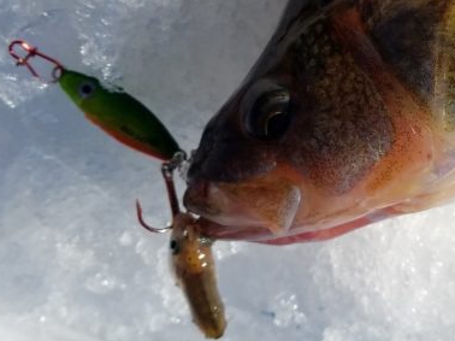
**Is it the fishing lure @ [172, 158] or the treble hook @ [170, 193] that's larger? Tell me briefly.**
the fishing lure

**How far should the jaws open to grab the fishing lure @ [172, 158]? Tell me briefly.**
About 13mm across.

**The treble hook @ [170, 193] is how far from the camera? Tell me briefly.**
Around 190mm.

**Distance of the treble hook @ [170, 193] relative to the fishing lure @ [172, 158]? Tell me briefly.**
Close to 8mm.

